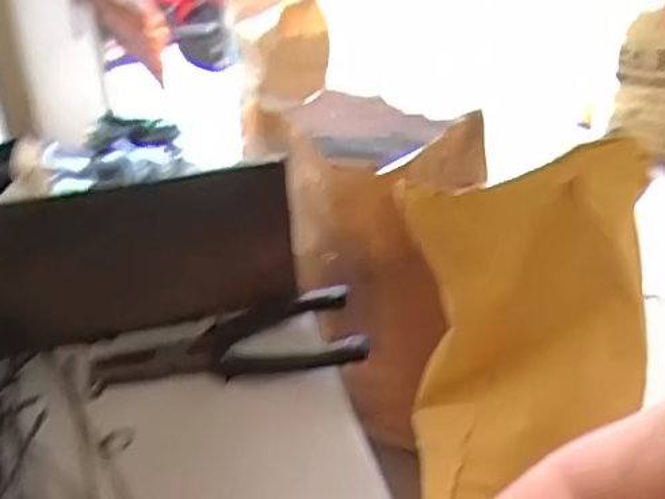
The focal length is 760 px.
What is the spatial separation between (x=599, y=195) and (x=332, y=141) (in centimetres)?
48.4

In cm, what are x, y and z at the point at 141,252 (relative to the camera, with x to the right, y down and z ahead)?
(-13.9, 0.2, 55.6)

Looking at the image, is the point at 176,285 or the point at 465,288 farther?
the point at 465,288

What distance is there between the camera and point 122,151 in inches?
73.56

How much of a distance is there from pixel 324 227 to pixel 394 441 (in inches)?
19.29

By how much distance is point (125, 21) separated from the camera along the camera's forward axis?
2.342 meters

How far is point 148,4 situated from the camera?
2301mm

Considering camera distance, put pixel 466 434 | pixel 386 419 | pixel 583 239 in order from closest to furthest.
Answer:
pixel 583 239
pixel 466 434
pixel 386 419

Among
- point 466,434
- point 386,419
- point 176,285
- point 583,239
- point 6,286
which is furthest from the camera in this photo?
point 386,419

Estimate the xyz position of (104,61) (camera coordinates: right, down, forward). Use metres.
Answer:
(-0.767, -0.633, 2.576)

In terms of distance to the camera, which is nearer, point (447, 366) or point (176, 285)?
point (176, 285)

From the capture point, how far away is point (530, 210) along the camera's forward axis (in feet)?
3.335

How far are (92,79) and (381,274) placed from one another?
6.200 ft

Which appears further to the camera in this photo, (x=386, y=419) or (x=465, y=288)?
(x=386, y=419)

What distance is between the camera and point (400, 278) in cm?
114.3

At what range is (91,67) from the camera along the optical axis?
260.6cm

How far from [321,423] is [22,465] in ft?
0.577

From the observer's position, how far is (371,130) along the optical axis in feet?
4.284

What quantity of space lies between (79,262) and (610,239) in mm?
805

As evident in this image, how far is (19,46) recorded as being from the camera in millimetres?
2643

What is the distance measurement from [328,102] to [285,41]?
0.578 metres

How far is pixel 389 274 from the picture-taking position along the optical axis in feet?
3.760

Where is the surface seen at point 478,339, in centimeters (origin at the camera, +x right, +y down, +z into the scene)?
(23.3, 14.4, 121.0)
